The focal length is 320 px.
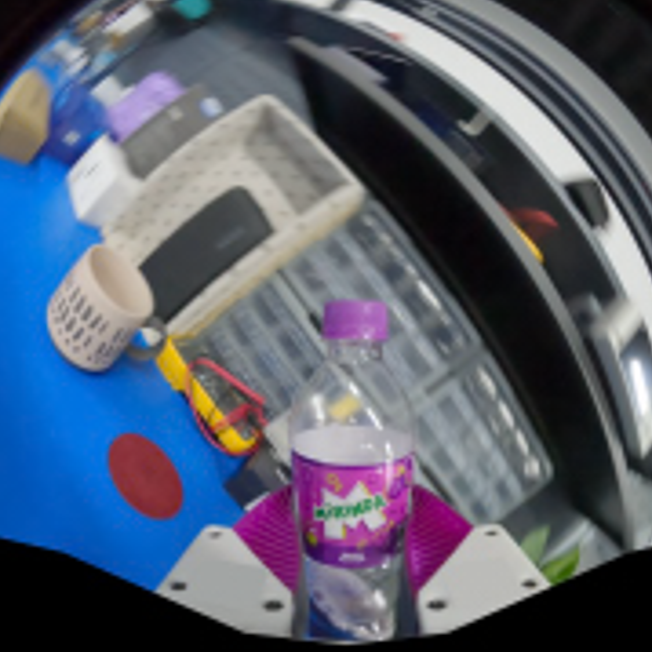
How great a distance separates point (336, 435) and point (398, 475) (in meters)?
0.028

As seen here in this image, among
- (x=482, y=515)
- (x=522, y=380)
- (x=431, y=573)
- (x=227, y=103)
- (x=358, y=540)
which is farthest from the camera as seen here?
(x=227, y=103)

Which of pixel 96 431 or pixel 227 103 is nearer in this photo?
pixel 96 431

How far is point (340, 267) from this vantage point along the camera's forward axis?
0.465 meters

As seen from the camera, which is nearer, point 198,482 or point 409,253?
point 198,482

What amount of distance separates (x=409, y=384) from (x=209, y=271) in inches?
12.40

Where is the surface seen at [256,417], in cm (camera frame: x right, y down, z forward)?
(-9.7, 12.4, 42.3)

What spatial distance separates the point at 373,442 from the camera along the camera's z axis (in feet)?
0.331

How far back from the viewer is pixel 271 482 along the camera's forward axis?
33.5cm

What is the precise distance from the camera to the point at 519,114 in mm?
567

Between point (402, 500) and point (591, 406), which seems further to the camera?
point (591, 406)

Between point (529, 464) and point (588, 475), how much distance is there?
0.154 m

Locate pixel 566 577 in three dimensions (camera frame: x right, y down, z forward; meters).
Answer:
(0.381, 0.393, 0.259)

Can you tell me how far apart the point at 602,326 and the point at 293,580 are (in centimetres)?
40.5

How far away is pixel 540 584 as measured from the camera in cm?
4.6

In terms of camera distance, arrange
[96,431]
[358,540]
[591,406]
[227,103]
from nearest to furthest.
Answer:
[358,540]
[96,431]
[591,406]
[227,103]

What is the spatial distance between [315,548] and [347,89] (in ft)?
1.699

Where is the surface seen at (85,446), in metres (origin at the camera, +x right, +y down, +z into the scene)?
(-0.203, 0.092, 0.191)

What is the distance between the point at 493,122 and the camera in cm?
41.6

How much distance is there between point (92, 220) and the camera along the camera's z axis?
1.270 ft

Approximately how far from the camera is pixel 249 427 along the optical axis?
0.406 meters

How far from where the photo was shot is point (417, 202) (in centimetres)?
50.1

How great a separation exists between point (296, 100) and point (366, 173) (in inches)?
12.53
